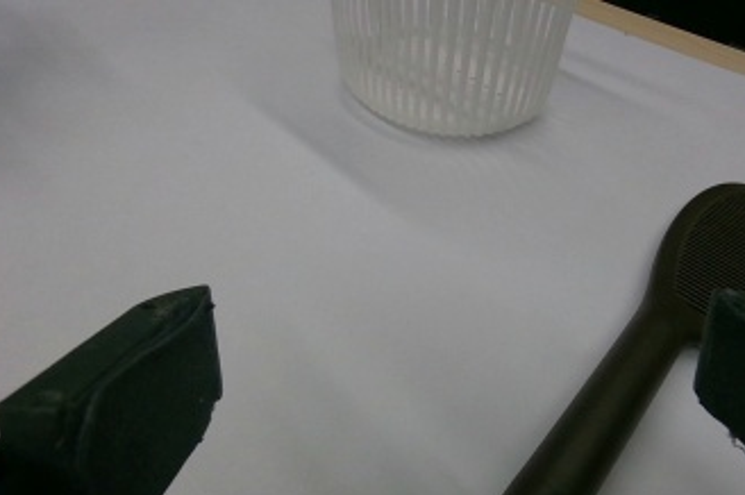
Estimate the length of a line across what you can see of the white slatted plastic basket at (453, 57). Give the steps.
Actual size ≈ 11.6 cm
Edge pixels: (339, 69), (555, 69)
Apparent size = 555 - 339 = 216 px
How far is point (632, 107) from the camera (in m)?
0.28
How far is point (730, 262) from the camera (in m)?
0.19
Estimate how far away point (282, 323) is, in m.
0.18
